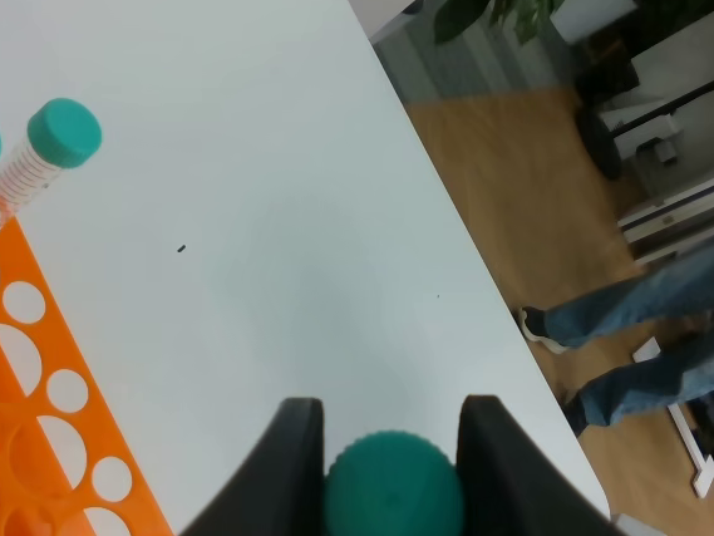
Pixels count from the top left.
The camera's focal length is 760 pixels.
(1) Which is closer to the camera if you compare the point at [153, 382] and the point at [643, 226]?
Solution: the point at [153, 382]
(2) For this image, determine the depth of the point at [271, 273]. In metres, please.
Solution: approx. 0.46 metres
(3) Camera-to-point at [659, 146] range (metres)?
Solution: approx. 4.24 metres
